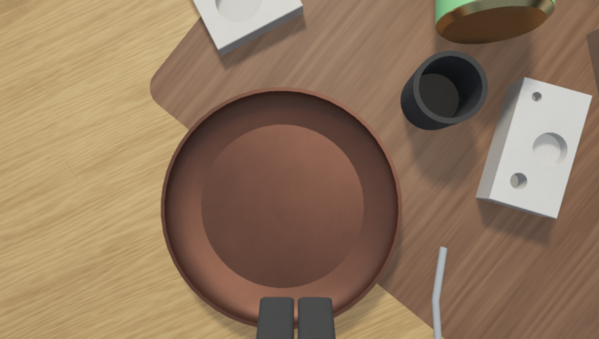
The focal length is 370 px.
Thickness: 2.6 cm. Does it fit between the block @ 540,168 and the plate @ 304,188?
Yes.
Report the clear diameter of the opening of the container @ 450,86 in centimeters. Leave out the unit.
3.9
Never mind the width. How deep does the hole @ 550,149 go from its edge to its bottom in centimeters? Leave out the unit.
0.7
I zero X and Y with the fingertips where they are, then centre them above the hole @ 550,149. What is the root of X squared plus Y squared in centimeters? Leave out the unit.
16.8
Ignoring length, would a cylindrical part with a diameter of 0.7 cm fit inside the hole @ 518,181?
Yes.
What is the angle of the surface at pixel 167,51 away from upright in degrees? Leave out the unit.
89
